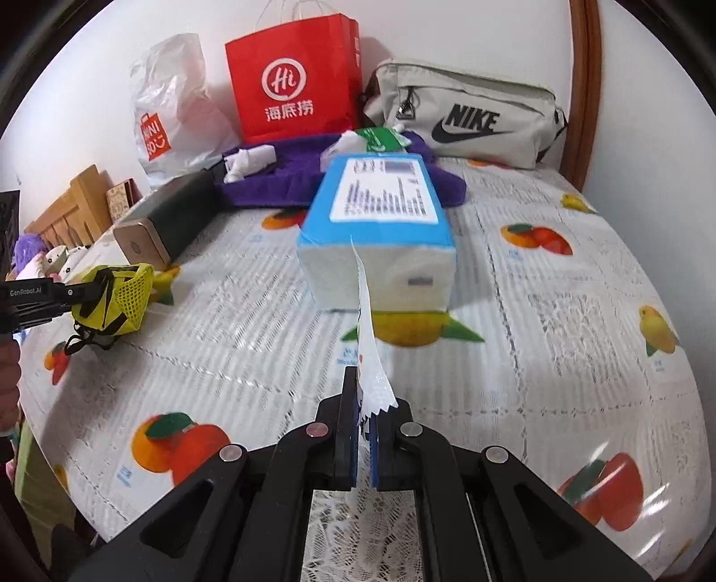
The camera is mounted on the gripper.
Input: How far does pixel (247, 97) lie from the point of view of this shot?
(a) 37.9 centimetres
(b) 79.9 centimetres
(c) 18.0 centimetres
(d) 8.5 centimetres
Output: (a)
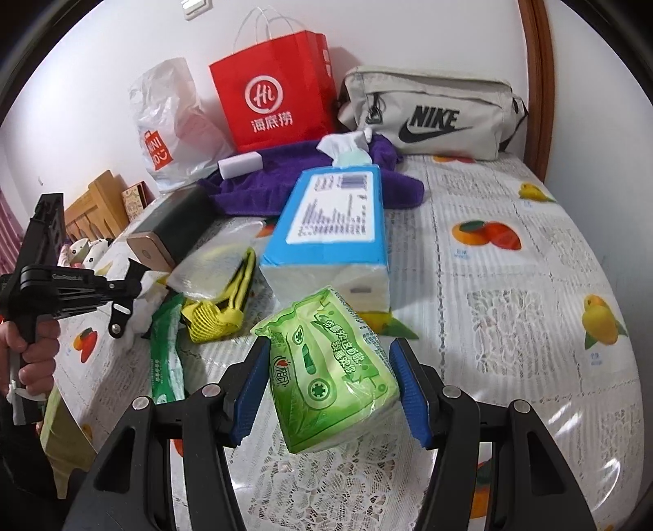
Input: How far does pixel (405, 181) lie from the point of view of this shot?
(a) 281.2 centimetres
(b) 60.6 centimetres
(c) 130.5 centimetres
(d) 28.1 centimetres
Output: (d)
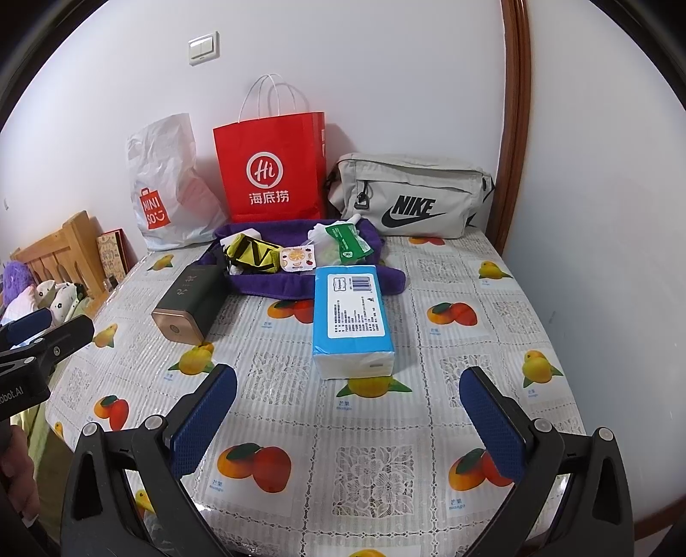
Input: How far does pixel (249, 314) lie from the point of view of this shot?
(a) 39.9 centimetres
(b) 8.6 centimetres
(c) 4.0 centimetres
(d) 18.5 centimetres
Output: (a)
